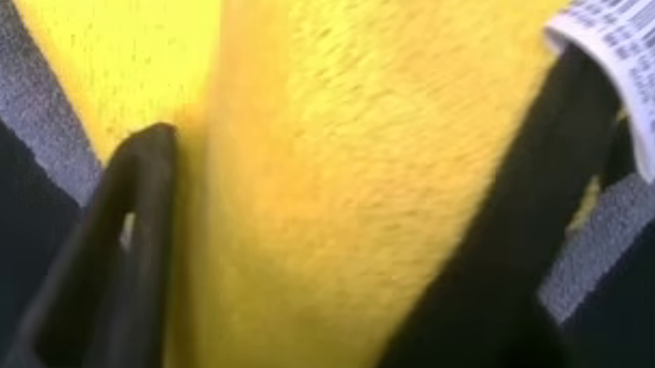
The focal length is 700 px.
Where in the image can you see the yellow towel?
[395,9]

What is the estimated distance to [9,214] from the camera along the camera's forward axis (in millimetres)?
208

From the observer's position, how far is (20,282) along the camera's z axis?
211mm

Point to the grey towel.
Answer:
(16, 95)

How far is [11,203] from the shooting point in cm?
20.8

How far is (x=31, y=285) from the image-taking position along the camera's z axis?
0.212m

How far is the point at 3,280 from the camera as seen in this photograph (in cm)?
21.1

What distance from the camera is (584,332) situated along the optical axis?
0.228 metres

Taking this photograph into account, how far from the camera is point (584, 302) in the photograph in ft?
0.731
